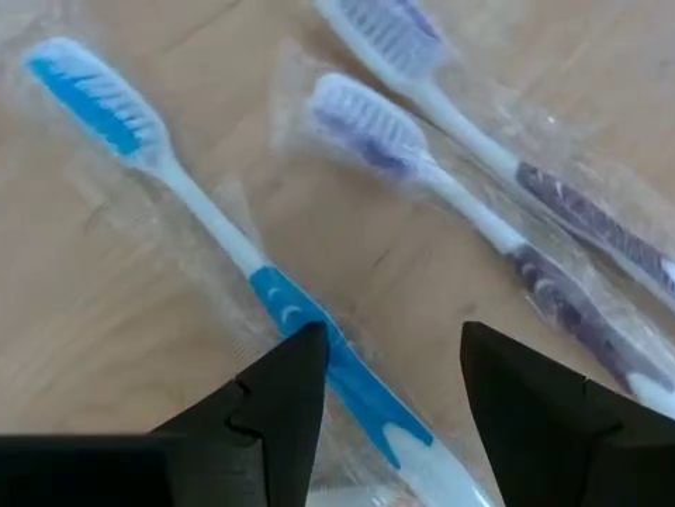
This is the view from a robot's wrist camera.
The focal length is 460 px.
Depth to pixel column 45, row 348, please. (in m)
0.110 m.
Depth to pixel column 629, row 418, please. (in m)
0.060 m.
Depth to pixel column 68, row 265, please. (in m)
0.108 m.
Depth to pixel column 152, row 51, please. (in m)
0.102 m.
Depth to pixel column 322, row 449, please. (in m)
0.115 m.
